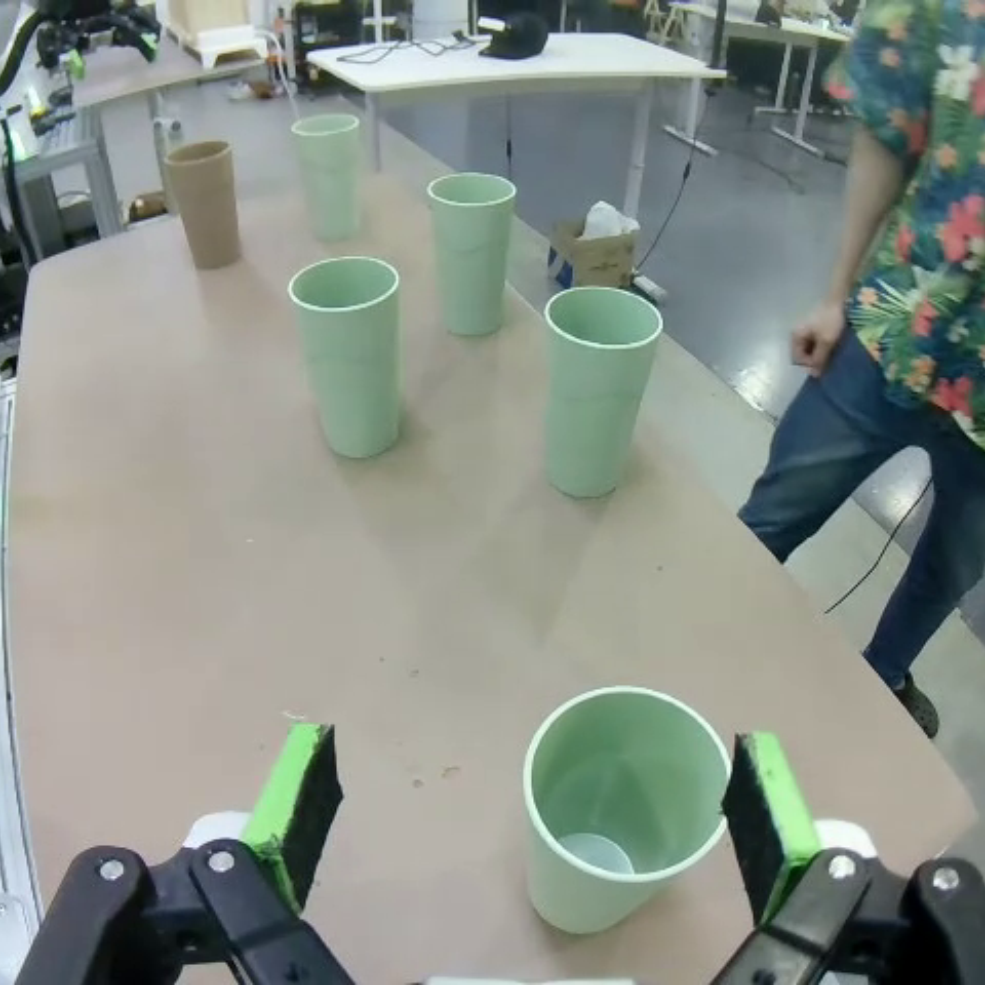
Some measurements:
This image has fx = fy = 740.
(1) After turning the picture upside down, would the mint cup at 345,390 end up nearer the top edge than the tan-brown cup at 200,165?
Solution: Yes
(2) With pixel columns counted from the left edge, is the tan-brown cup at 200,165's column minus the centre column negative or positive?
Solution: Negative
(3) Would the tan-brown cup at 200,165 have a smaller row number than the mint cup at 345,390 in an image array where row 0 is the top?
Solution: Yes
